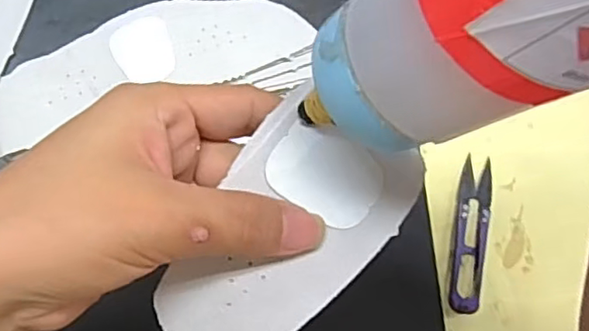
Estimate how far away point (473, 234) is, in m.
0.381
